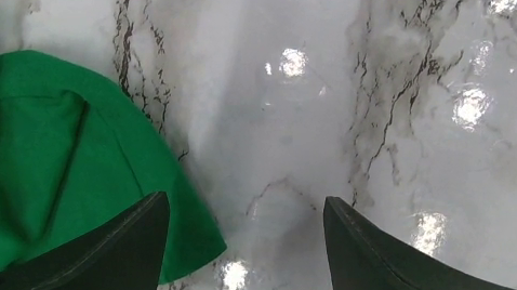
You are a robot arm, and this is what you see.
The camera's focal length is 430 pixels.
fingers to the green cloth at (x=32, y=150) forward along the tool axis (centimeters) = 3
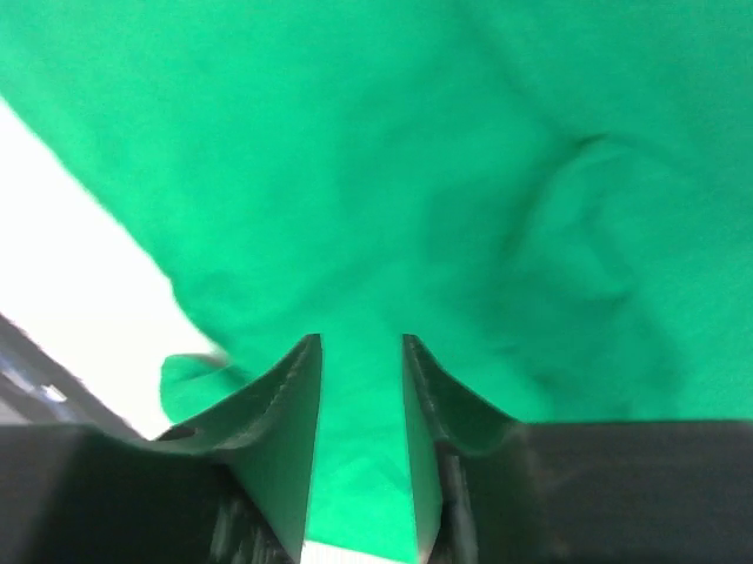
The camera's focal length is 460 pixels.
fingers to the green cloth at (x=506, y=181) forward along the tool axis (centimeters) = 4
